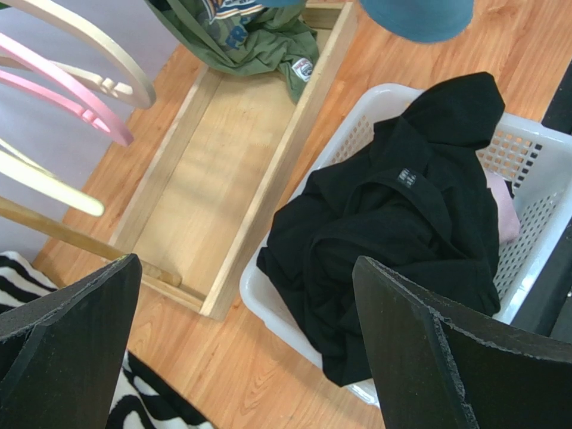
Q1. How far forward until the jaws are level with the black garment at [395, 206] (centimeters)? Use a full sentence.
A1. Depth-wise, along the approach, the black garment at [395, 206] lies in front of the fingers by 17.2 cm.

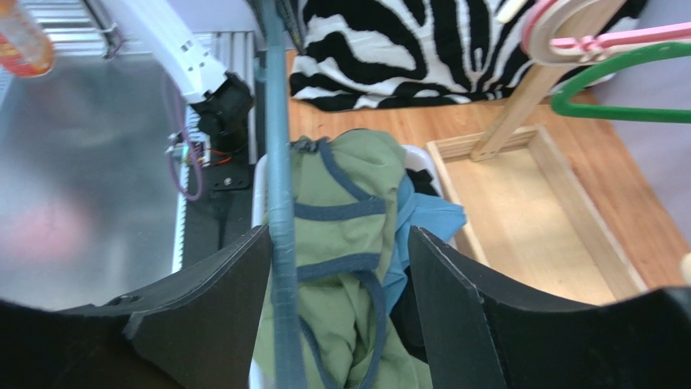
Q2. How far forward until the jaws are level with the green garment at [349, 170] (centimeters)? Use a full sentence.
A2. Depth-wise, along the approach, the green garment at [349, 170] lies in front of the fingers by 20.2 cm.

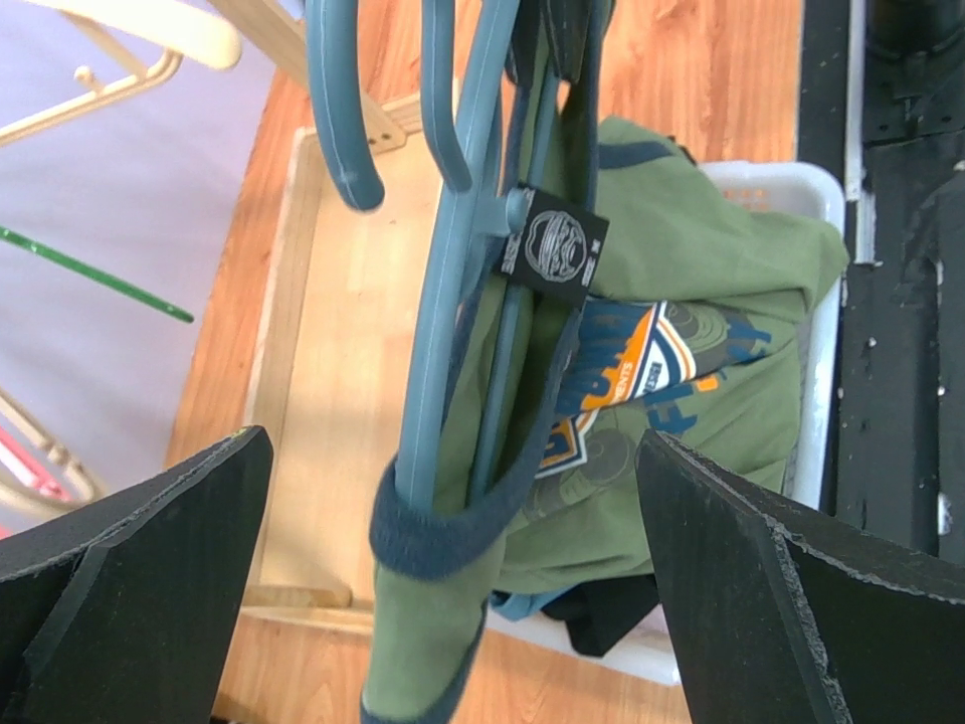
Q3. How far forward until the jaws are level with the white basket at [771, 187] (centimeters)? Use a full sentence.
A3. Depth-wise, along the approach, the white basket at [771, 187] lies in front of the fingers by 31.4 cm.

